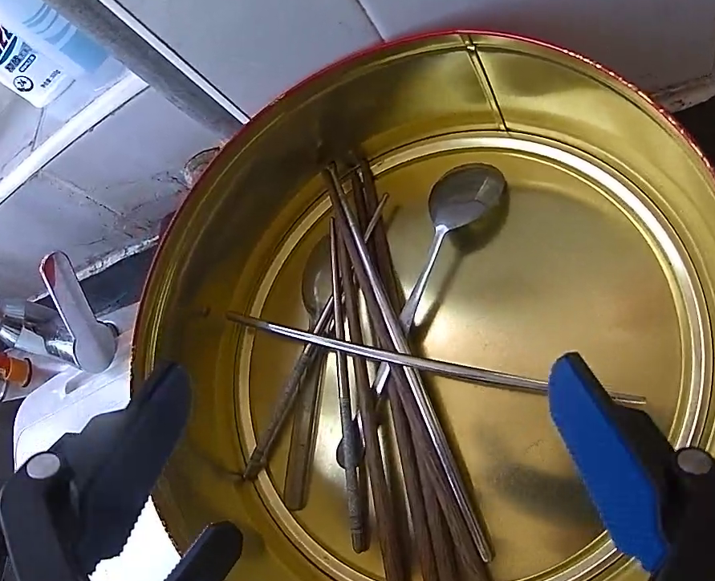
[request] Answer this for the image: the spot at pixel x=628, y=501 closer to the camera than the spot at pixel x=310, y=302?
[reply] yes
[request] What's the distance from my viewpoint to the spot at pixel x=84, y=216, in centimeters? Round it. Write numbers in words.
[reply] forty-one centimetres
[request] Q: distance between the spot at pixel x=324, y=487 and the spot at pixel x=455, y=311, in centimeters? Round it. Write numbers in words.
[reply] twelve centimetres
